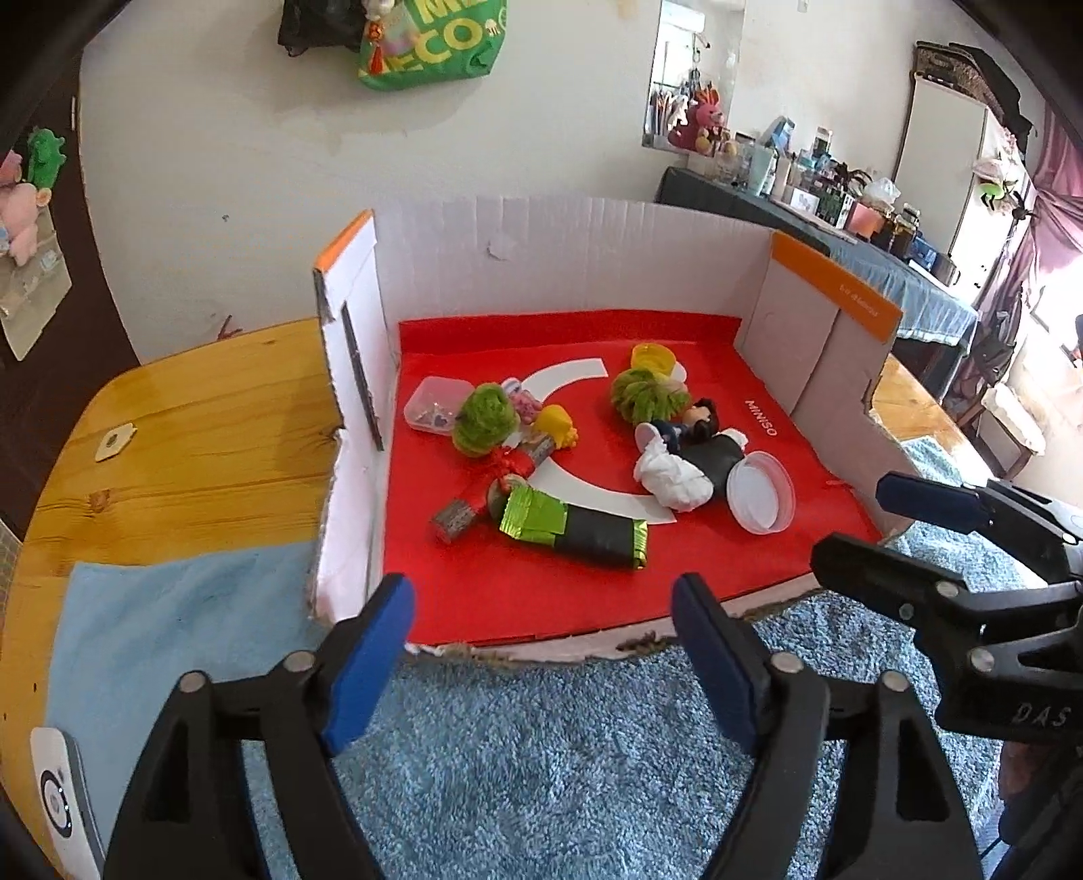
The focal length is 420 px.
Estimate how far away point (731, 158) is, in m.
0.861
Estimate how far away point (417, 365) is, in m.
0.262
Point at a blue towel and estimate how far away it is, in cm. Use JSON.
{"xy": [227, 615], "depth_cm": 14.2}
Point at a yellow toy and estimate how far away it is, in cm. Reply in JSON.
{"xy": [554, 420], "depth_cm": 20.9}
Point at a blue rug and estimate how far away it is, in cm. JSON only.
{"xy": [584, 771], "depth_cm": 12.1}
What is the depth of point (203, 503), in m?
0.187
